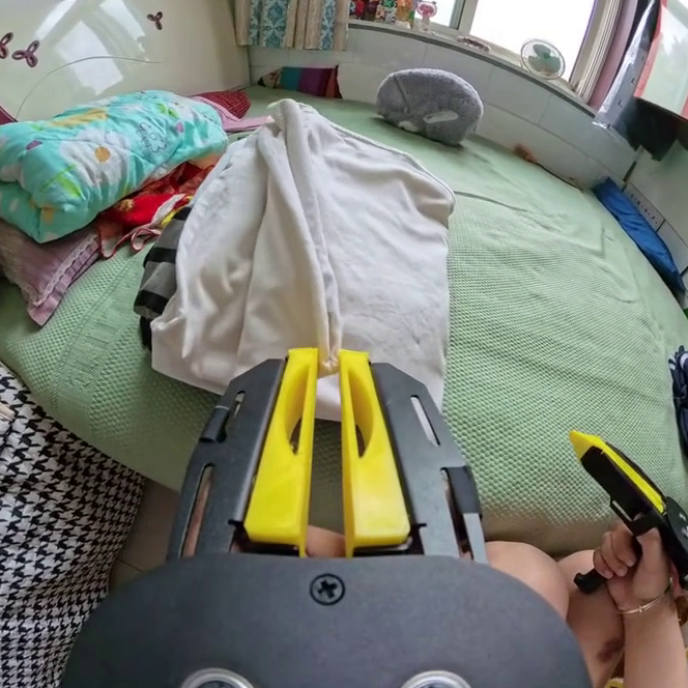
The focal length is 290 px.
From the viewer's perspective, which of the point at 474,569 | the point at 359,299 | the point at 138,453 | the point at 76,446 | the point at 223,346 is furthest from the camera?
the point at 76,446

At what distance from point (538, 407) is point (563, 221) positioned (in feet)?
2.92

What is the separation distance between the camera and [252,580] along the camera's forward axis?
44 mm

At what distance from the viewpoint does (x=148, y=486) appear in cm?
68.1

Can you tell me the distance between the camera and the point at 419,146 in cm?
102.3

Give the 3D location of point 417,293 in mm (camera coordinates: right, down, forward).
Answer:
(83, -58, 326)

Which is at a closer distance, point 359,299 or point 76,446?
point 359,299

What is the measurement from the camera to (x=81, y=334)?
0.34m

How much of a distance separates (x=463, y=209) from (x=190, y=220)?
69.7cm

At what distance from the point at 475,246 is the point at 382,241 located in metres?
0.36

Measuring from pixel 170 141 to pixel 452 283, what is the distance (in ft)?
2.09

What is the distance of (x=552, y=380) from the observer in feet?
1.38

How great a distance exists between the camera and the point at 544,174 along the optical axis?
1234 mm

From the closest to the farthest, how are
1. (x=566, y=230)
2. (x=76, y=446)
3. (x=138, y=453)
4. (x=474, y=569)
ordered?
1. (x=474, y=569)
2. (x=138, y=453)
3. (x=76, y=446)
4. (x=566, y=230)

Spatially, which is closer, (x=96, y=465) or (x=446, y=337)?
(x=446, y=337)

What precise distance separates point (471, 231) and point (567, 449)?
500mm

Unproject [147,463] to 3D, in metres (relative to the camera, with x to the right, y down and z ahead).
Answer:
(-0.272, 0.161, 0.325)

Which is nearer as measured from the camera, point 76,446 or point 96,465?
point 76,446

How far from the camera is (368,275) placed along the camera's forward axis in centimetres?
29.7

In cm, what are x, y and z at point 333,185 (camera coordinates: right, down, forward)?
(-1.2, -19.3, 32.8)

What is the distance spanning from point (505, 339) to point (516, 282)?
181 millimetres

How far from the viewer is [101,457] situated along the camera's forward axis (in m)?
0.47

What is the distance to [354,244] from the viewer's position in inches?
12.10
